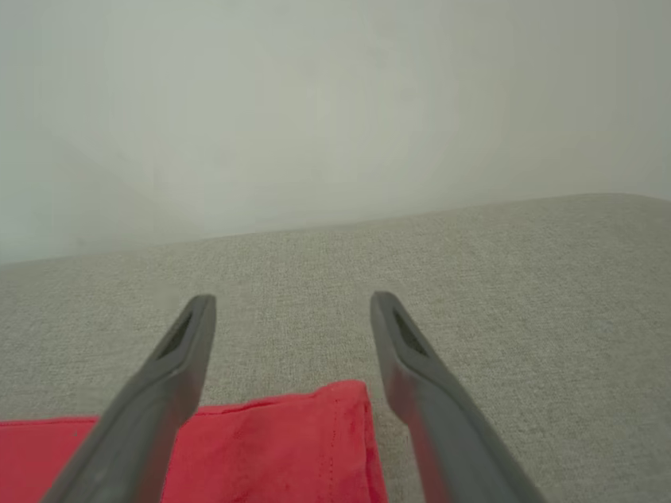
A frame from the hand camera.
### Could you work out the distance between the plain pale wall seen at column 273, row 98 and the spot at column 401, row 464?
35.4 centimeters

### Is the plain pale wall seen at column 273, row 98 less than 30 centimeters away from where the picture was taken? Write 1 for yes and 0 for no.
0

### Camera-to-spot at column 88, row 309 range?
24.1 centimeters

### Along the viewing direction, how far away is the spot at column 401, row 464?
14.8 centimeters

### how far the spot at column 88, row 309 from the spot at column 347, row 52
31.7 centimeters

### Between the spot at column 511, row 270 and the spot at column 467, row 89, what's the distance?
23.6 centimeters

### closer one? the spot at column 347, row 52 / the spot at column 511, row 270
the spot at column 511, row 270

